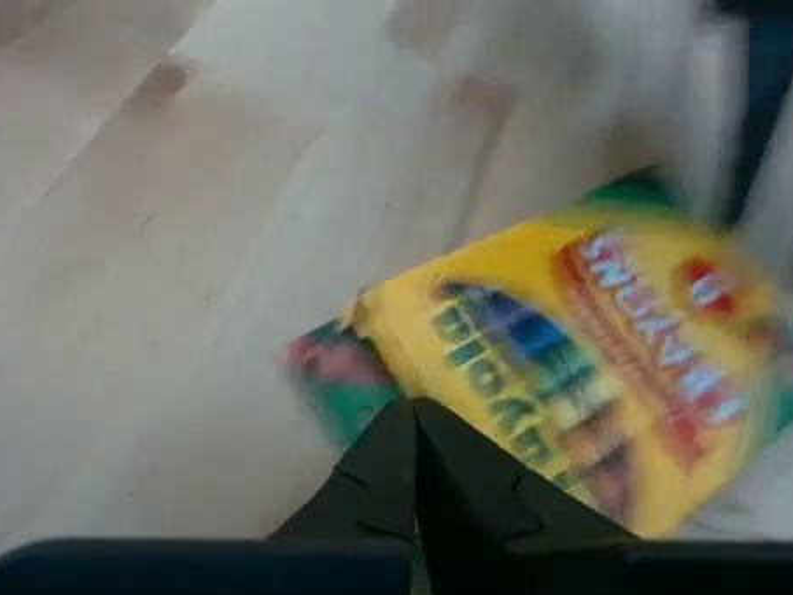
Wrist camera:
Q1. If the hand keeps moving straight where it points, how far until the fingertips are level with the crayon box at <594, 357>?
A1. 0.012m

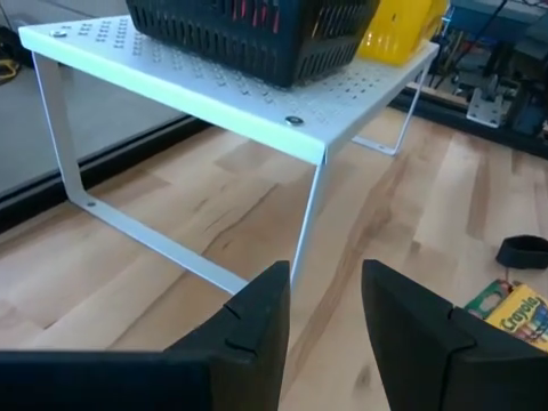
Q2. If the hand keeps moving straight where it points, how far until the fingertips are level with the white stand at <267, 97>?
A2. 0.111m

